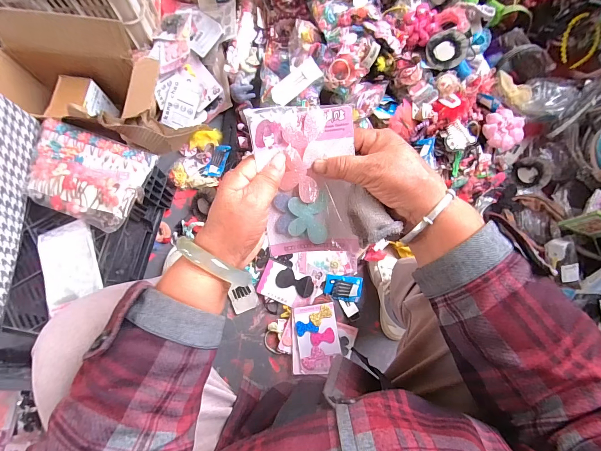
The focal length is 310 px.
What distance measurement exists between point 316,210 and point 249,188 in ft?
0.26

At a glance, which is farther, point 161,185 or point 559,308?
point 161,185

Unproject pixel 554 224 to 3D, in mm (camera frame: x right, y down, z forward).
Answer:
(638, -3, 786)

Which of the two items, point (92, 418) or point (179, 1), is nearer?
point (92, 418)

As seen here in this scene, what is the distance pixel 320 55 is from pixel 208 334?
28.53 inches

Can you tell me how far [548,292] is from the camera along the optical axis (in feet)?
0.82

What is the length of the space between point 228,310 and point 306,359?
22.1cm

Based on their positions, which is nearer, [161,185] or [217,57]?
[161,185]

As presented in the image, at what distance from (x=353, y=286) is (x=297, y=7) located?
2.345ft

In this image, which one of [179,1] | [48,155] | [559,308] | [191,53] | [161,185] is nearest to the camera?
[559,308]

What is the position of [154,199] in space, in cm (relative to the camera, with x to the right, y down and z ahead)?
(-34.1, -6.1, 73.0)

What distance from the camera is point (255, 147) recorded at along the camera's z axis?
0.913 ft

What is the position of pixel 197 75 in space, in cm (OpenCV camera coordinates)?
(-27.8, -40.7, 84.7)

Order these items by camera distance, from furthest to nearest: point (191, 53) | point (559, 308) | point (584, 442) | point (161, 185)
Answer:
point (191, 53), point (161, 185), point (559, 308), point (584, 442)

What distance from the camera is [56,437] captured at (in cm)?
22.4

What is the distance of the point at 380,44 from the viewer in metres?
0.76

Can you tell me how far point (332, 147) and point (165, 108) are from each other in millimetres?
711

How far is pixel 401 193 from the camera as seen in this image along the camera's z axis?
0.874 feet

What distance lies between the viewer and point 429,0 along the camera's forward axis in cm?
77.2

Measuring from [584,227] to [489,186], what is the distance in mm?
220

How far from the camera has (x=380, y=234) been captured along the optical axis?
278mm

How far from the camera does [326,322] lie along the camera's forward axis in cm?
73.9

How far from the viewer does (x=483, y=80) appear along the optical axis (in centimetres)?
81.0
